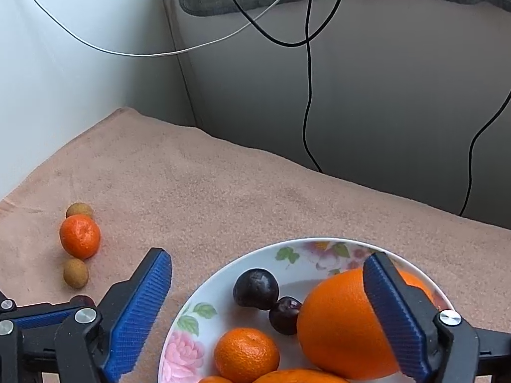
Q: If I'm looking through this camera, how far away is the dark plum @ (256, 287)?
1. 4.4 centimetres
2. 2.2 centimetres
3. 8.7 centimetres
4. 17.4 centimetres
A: 4. 17.4 centimetres
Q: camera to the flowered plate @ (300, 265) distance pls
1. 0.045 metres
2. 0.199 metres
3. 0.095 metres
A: 2. 0.199 metres
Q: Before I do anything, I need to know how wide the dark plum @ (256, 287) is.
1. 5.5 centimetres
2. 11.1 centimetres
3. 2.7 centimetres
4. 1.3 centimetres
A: 3. 2.7 centimetres
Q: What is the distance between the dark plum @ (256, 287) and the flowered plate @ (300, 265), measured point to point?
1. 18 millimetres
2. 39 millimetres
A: 2. 39 millimetres
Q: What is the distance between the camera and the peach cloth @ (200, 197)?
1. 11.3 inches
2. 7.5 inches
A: 1. 11.3 inches
